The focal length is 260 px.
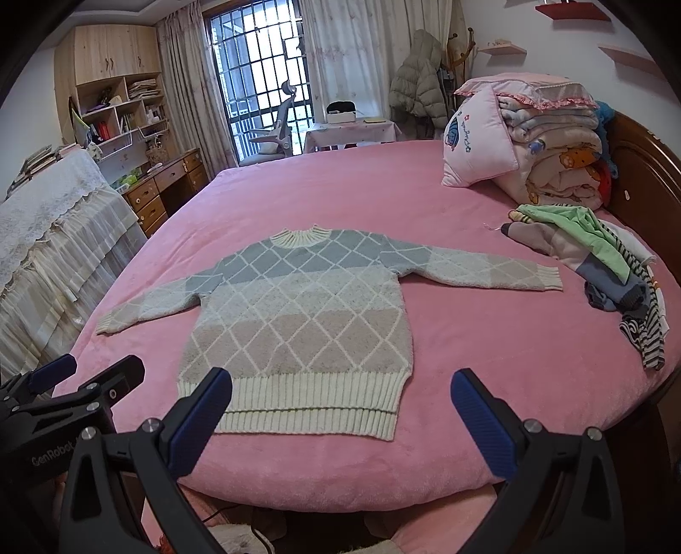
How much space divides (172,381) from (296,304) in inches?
11.65

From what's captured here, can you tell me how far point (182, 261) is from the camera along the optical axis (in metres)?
0.715

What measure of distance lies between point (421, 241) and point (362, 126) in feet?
4.809

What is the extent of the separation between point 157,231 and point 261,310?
0.811m

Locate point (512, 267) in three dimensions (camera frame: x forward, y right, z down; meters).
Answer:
(0.521, 0.406, -0.060)

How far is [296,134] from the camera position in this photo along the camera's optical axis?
7.409 ft

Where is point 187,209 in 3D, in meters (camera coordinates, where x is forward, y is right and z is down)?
(1.033, -0.733, -0.395)

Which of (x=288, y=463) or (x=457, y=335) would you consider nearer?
(x=288, y=463)

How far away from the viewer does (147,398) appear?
0.363m

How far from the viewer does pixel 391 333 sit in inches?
17.04

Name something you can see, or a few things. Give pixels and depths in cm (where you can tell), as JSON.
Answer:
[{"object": "wooden headboard", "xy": [647, 179]}, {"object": "pink pillow", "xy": [476, 144], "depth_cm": 69.9}]

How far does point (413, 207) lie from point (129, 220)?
156.4cm

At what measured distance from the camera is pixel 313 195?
0.927m

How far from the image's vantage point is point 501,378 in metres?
0.337

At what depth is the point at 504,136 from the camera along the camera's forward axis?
0.610m

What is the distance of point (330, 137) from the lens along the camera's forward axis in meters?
1.670

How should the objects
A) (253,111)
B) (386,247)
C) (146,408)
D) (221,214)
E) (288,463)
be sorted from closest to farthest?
(288,463) → (146,408) → (386,247) → (221,214) → (253,111)

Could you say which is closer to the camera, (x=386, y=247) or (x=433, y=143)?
(x=386, y=247)
